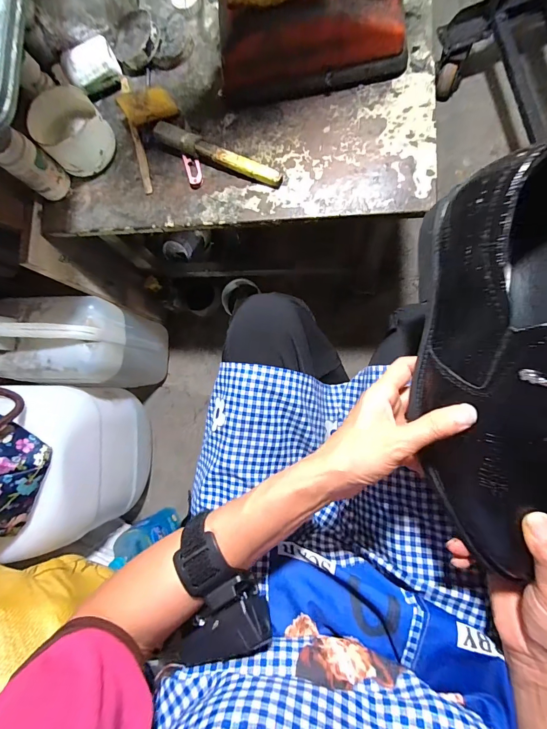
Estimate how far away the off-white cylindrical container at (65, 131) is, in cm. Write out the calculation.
Edge pixels: (37, 95), (108, 166)
Physical span ≈ 13.9 cm
Span in the image = √((108 − 37)² + (166 − 95)²) = 100 px
Focal length ≈ 350 px
Depth = focal length × physical span ÷ span in the image = 350 × 13.9 ÷ 100 = 48.6 cm
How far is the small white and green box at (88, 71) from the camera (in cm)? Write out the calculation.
Edge pixels: (79, 43), (105, 93)
Physical span ≈ 7.9 cm
Span in the image = √((105 − 79)² + (93 − 43)²) = 56 px
Depth = focal length × physical span ÷ span in the image = 350 × 7.9 ÷ 56 = 49.4 cm
